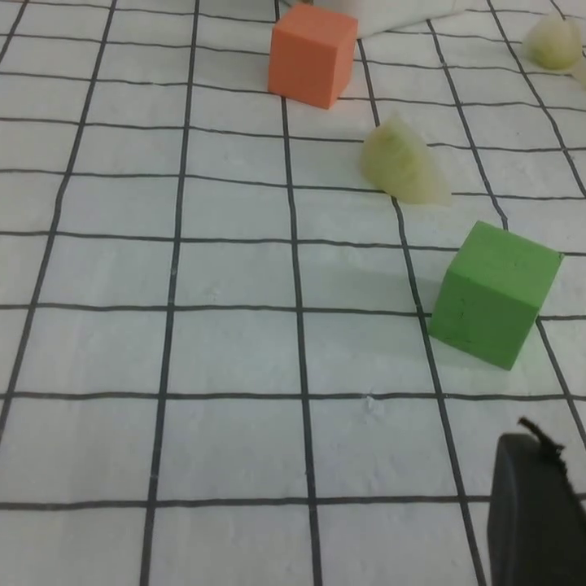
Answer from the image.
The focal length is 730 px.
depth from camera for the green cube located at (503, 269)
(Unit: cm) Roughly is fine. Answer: Estimated at 26 centimetres.
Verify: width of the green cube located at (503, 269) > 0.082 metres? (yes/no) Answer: No.
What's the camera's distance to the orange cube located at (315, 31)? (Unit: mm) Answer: The camera is 368 millimetres from the orange cube located at (315, 31).
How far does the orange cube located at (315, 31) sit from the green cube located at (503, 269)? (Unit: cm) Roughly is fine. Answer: They're about 18 centimetres apart.
